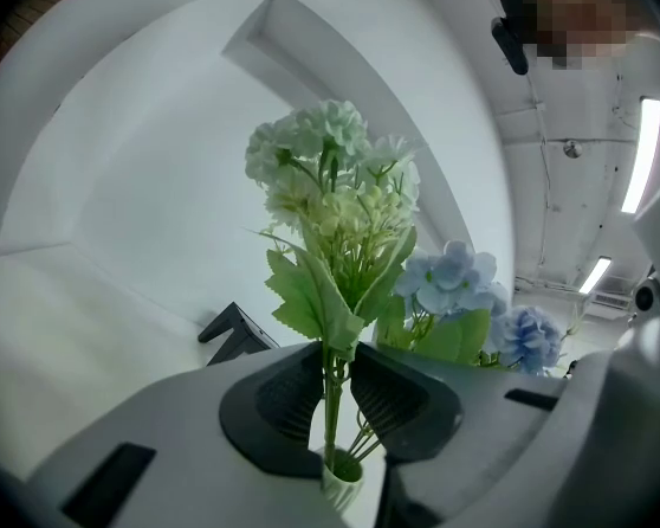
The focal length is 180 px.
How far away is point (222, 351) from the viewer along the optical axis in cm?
25.8

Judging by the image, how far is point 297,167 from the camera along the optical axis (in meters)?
0.090

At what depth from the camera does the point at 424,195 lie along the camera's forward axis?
24.61 inches

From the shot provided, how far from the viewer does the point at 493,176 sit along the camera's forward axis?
84.2cm

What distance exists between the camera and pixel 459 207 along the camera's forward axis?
0.564 meters

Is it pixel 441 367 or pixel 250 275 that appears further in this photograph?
pixel 250 275

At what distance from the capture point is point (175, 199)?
11.32 inches

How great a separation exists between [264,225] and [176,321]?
0.930 ft

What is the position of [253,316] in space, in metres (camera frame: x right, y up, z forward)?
(-0.186, -0.129, 0.412)

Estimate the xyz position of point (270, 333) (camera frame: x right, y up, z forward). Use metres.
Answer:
(-0.155, -0.180, 0.438)

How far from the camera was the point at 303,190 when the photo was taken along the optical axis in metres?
0.093

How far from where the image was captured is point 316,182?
9.2 cm

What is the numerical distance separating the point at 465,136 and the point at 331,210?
92.6cm

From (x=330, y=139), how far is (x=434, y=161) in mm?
554

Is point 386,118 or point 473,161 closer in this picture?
point 386,118

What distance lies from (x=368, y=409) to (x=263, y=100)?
56.7 centimetres

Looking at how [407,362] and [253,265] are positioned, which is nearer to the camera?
[407,362]
